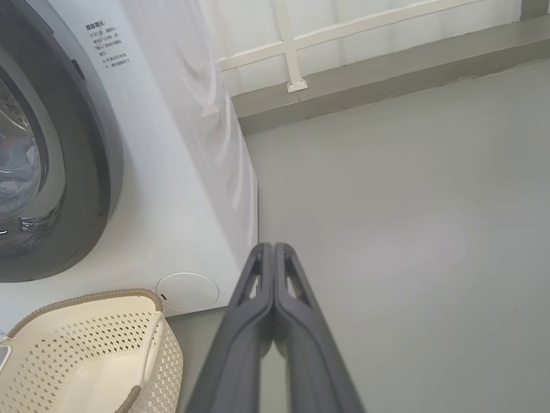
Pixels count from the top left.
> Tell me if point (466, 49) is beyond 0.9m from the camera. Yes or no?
yes
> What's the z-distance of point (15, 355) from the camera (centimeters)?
55.1cm, roughly.
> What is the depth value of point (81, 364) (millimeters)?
About 641mm from the camera.
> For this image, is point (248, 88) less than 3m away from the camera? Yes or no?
yes
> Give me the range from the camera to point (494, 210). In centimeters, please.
Around 72.8cm.
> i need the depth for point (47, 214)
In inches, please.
It's about 18.1in away.
